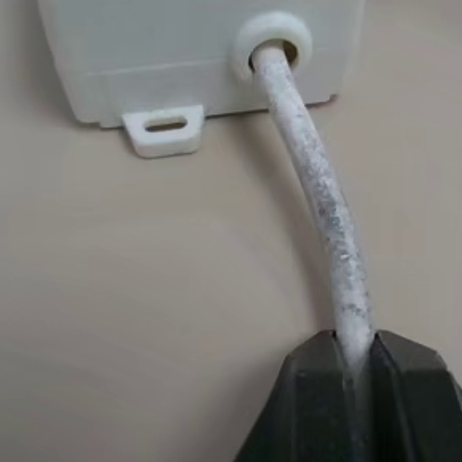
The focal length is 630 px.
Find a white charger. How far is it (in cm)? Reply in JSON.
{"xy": [158, 11], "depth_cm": 10.7}
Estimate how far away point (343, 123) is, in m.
0.13
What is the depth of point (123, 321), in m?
0.11
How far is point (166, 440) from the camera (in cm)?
9.8
